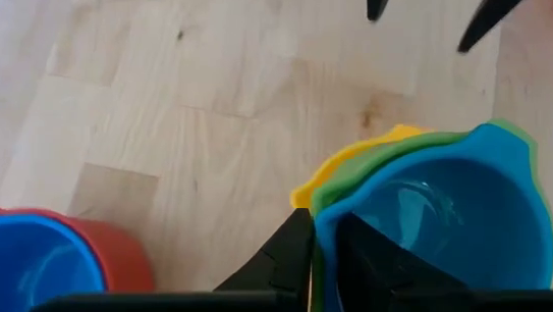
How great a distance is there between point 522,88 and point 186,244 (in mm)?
218

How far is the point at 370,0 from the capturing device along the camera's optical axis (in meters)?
0.134

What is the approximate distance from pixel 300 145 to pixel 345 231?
11.2cm

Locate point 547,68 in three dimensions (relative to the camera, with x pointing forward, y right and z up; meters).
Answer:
(0.192, 0.164, 0.053)

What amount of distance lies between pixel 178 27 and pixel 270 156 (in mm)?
105

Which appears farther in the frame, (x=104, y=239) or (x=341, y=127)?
(x=341, y=127)

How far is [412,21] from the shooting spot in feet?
0.674

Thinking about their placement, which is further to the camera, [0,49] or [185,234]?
[0,49]

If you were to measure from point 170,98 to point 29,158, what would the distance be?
0.305 ft

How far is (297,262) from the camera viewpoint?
0.067 metres

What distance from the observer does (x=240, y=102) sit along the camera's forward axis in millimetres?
203

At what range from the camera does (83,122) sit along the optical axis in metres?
0.208

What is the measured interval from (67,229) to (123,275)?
1.24 inches

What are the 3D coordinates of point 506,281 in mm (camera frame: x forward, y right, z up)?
(97, 72, -39)

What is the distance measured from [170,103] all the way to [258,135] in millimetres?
58

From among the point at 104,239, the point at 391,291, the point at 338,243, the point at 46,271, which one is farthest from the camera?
the point at 46,271

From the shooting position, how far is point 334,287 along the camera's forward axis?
0.290 ft

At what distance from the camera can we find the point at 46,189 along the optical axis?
200 millimetres

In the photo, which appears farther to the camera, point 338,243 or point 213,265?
point 213,265

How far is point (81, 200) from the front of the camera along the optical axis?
19.7cm

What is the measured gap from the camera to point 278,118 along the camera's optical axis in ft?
0.651

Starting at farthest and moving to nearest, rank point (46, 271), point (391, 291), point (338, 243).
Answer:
1. point (46, 271)
2. point (338, 243)
3. point (391, 291)

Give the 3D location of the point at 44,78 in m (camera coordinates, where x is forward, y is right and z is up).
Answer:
(0.217, -0.148, 0.049)
